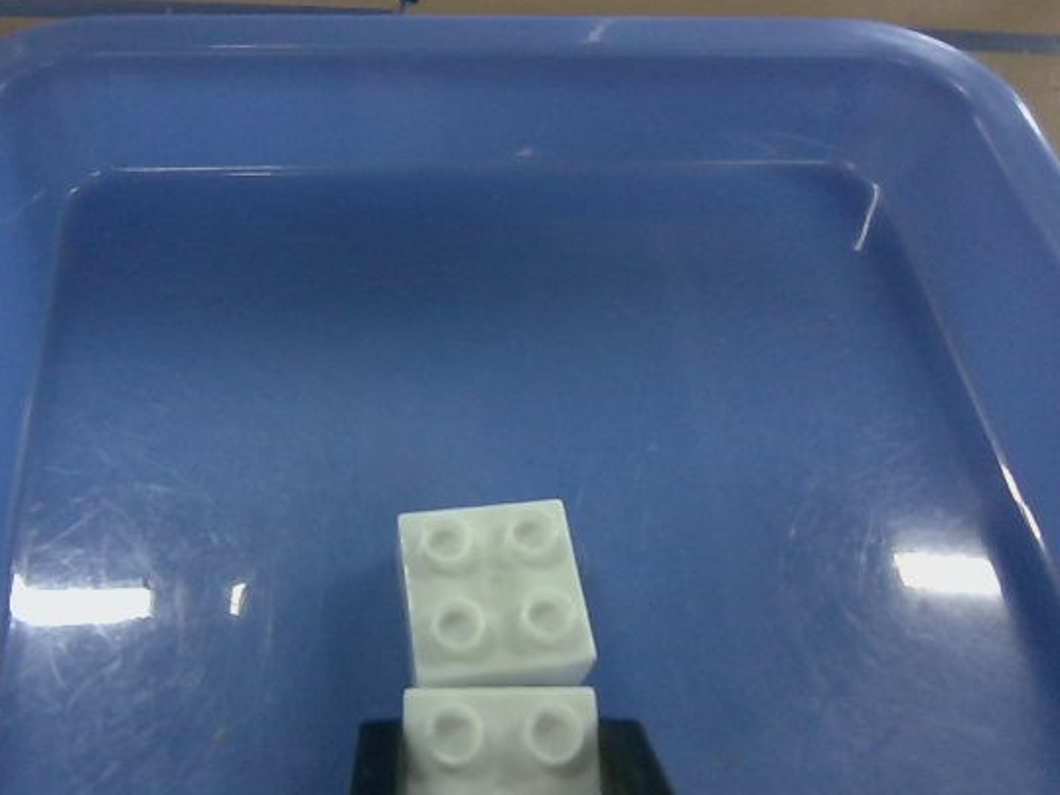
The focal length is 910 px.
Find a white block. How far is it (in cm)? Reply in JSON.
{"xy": [496, 606], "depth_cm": 16.3}
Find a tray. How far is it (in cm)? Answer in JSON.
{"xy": [237, 290], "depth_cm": 22.2}
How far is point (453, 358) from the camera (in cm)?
21.5
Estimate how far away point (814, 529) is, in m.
0.197
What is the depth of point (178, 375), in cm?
20.9
